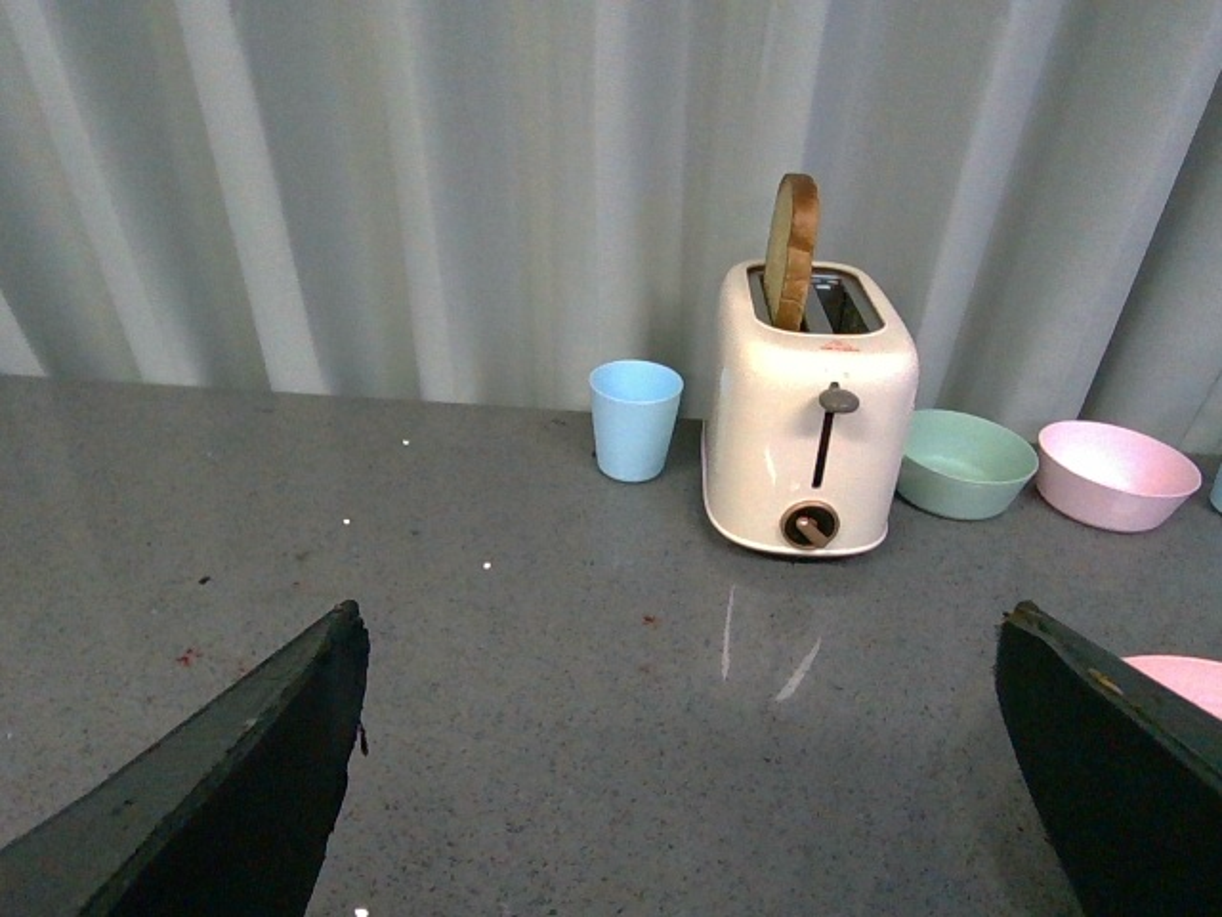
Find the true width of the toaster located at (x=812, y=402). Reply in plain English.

Probably around 13.2 centimeters.

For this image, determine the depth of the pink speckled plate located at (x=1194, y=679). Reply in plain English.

43.9 centimeters or so.

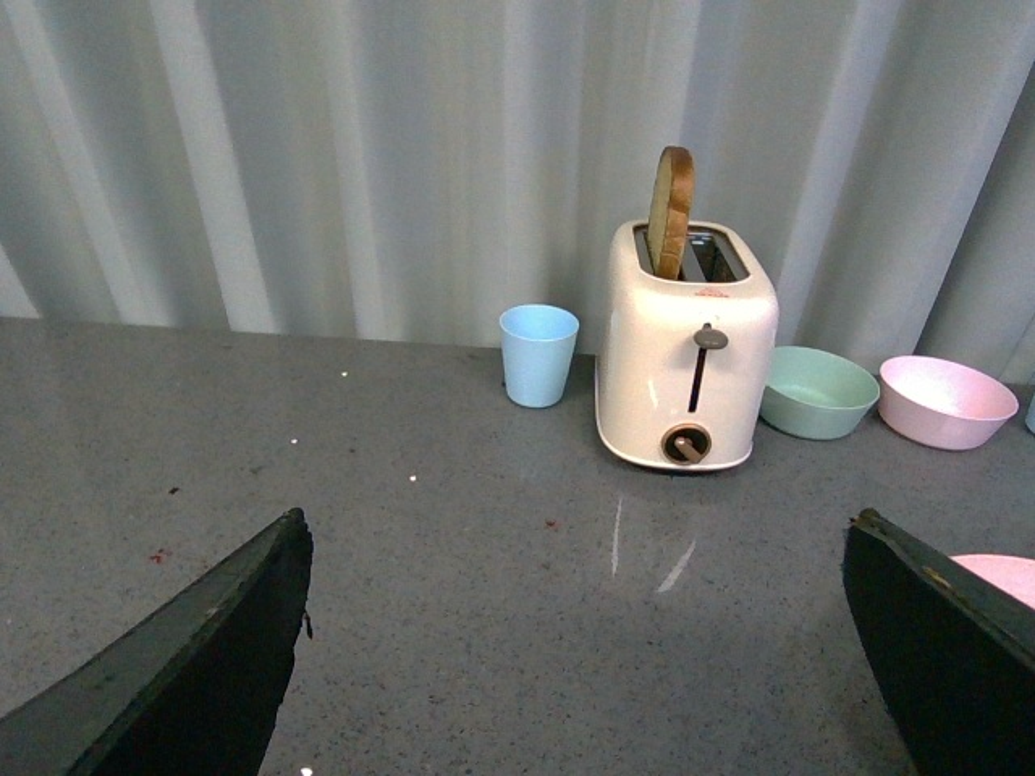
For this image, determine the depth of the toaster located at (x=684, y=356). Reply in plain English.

49.5 centimeters or so.

